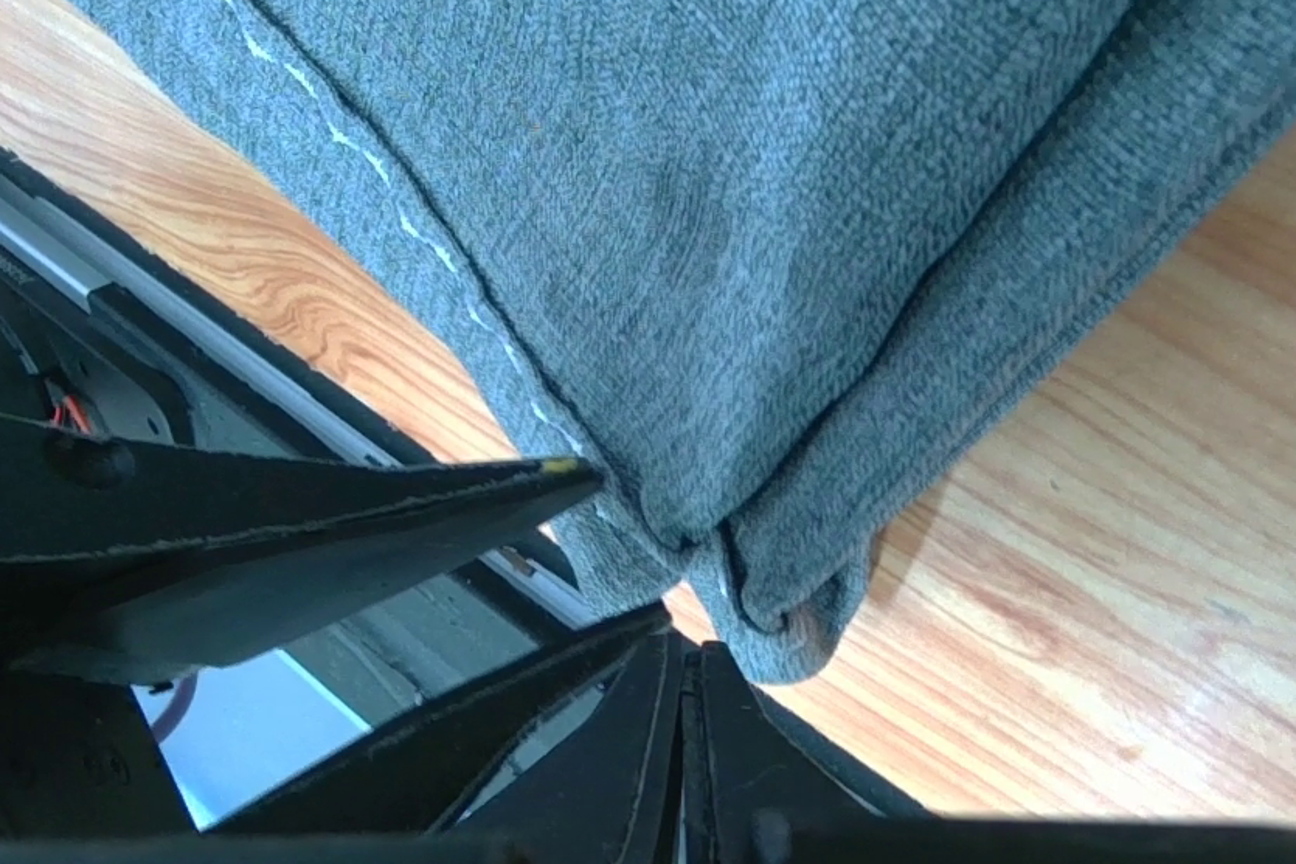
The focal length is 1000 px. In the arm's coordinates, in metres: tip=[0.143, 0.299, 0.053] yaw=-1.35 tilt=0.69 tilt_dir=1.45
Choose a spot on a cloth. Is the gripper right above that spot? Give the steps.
Cloth: pixel (761, 216)
Where the gripper would land: (758, 583)
Gap right in the image ≈ -0.008 m
Gap up in the image ≈ 0.056 m
Image right, in the arm's axes = (cos(yaw), sin(yaw)) = (cos(-1.35), sin(-1.35)) = (0.219, -0.976)
Image up, in the arm's axes = (-sin(yaw), cos(yaw)) = (0.976, 0.219)
Move = gap right × image right + gap up × image up = -0.008 × (0.219, -0.976) + 0.056 × (0.976, 0.219) = (0.053, 0.020) m
Target = tip + move = (0.143, 0.299) + (0.053, 0.020) = (0.196, 0.319) m
Length of the move = √(0.053² + 0.020²) = 0.057 m
Lined up (within 0.02 m)? 0.057 ≥ 0.02, so no
